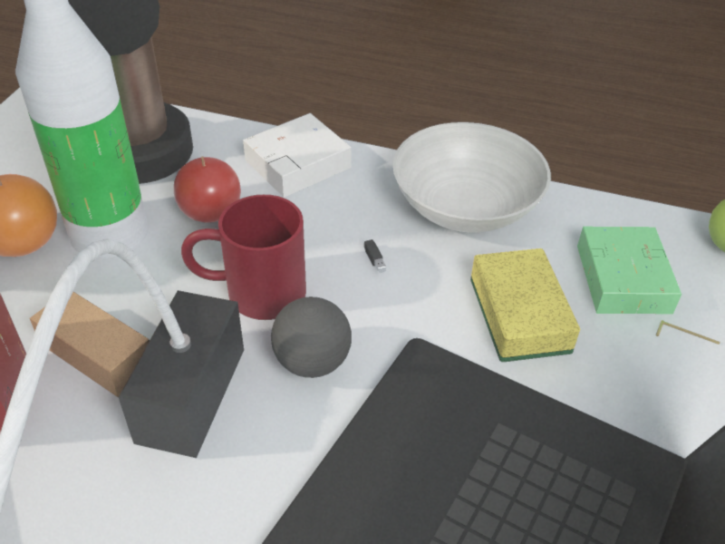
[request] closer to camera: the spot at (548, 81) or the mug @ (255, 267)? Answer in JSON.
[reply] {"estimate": "mug @ (255, 267)"}
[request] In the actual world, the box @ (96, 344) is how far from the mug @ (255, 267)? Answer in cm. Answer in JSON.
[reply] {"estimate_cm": 14.2}
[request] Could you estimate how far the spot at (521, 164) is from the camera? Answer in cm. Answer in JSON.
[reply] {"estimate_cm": 84.4}
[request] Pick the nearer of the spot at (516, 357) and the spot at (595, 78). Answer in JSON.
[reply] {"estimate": "spot at (516, 357)"}
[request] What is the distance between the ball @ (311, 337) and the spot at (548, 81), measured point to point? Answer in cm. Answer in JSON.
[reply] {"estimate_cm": 206.6}
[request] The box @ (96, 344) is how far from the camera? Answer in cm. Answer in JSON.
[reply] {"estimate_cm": 65.7}
